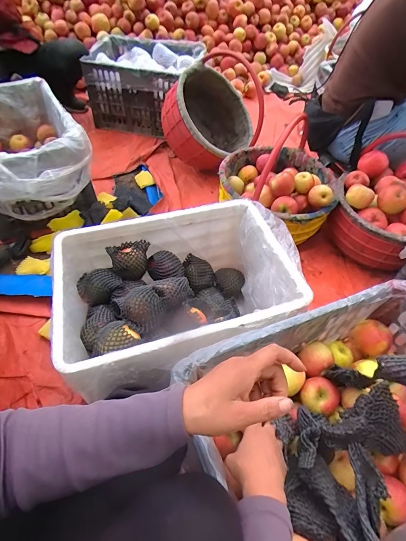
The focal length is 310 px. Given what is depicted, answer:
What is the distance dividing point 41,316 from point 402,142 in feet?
4.22

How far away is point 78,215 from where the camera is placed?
1040 mm

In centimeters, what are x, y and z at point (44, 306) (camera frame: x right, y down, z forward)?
(-46.1, 10.6, 90.0)

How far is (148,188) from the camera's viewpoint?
4.168 feet

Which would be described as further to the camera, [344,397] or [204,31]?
[204,31]

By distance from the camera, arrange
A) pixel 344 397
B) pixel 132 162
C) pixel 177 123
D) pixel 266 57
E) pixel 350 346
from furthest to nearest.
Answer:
pixel 266 57, pixel 132 162, pixel 177 123, pixel 350 346, pixel 344 397

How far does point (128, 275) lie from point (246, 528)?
21.70 inches

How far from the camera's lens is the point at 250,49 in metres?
2.15

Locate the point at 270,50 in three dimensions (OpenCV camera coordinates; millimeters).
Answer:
(468, -1527, 2144)

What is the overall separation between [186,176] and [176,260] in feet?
2.18

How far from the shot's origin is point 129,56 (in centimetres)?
166.3

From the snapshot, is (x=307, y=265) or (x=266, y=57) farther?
(x=266, y=57)

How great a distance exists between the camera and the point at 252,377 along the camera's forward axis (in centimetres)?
28.9

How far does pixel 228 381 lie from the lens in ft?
0.94

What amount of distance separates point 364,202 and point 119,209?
2.632 feet

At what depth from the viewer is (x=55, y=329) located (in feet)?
1.82

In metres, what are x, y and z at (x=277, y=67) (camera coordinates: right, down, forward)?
(0.522, -1.436, 2.184)

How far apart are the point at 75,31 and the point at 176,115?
4.907ft

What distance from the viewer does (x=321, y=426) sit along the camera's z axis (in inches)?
19.72

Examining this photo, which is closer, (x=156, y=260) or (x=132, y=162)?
(x=156, y=260)

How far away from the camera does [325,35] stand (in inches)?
82.00

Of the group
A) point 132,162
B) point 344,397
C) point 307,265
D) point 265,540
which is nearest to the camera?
point 265,540

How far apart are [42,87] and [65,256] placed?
0.85 meters
